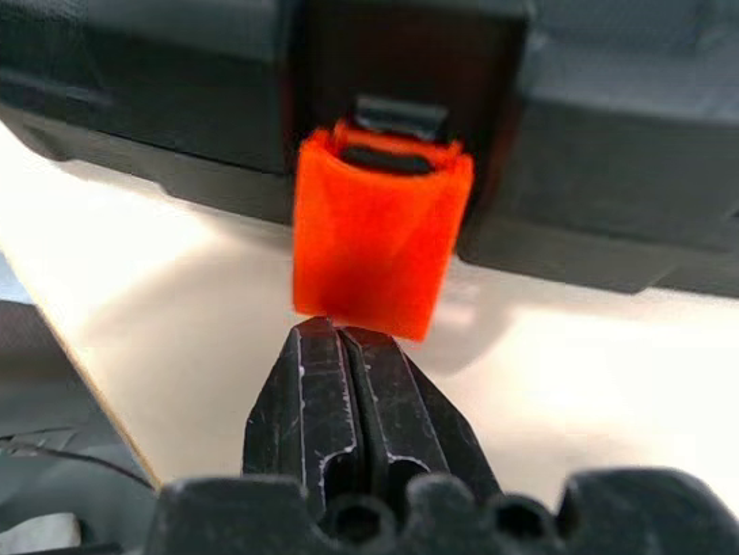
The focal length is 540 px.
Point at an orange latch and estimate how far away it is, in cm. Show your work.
Pixel: (380, 231)
Endpoints: (295, 216), (454, 244)
Size in pixels = sqrt((454 - 295)**2 + (244 - 216)**2) = 161 px
Real size ~ 2.8 cm
Distance from the camera = focal length * real size / size in pixels = 540 * 2.8 / 161 = 9.4 cm
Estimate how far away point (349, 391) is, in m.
0.077
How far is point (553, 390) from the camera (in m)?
0.115
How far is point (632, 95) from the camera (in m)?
0.073
